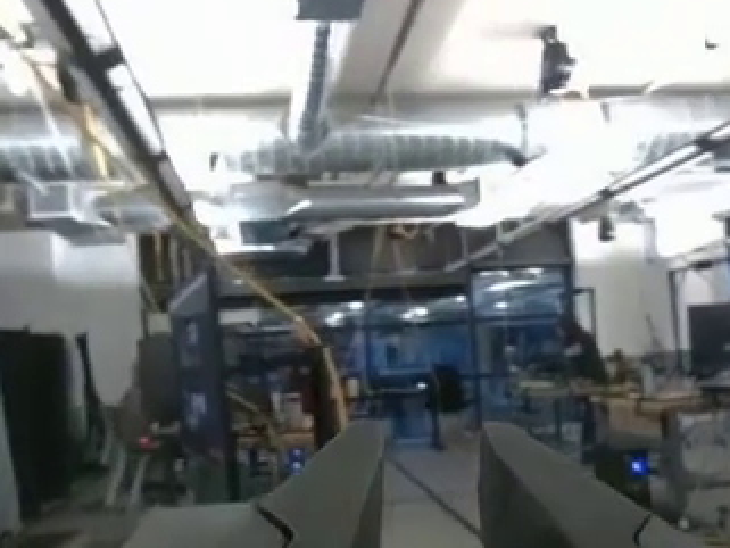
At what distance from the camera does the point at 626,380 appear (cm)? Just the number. 595.5
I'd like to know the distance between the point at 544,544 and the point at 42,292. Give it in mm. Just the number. 6166
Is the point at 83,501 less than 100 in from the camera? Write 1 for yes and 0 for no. 0
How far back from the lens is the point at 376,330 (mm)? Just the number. 6382
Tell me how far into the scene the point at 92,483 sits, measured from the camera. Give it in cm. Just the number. 548.8
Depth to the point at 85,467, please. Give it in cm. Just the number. 556.0
